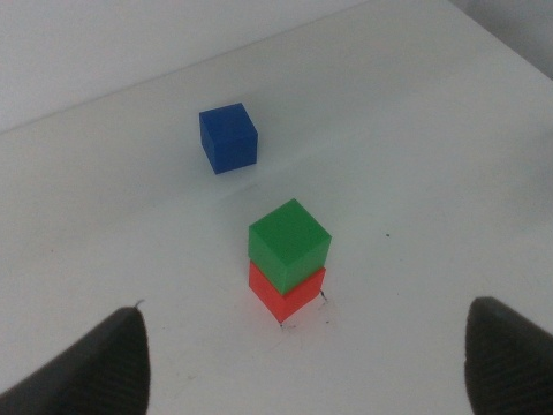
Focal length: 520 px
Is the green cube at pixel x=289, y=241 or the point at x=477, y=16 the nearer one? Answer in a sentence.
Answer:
Between the green cube at pixel x=289, y=241 and the point at x=477, y=16, the one that comes first in depth is the green cube at pixel x=289, y=241.
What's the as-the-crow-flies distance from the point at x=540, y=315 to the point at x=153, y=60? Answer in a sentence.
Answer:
The Euclidean distance from the point at x=540, y=315 to the point at x=153, y=60 measures 53.0 centimetres.
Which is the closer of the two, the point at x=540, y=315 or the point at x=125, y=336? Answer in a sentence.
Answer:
Depth-wise, of the point at x=540, y=315 and the point at x=125, y=336, the nearer is the point at x=125, y=336.
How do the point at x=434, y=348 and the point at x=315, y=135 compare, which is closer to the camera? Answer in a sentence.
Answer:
Checking the point at x=434, y=348 against the point at x=315, y=135, the one with less depth is the point at x=434, y=348.
